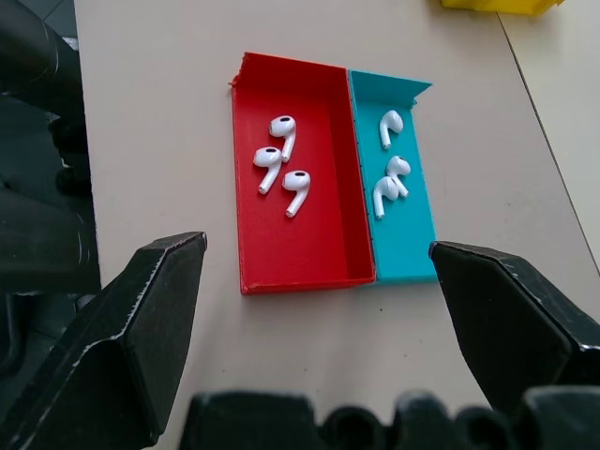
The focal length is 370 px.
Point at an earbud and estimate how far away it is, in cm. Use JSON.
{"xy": [282, 127], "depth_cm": 24.4}
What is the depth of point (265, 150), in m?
0.24
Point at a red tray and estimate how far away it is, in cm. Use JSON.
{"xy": [317, 248], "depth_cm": 23.8}
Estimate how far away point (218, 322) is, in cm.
20.9
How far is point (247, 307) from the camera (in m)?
0.22
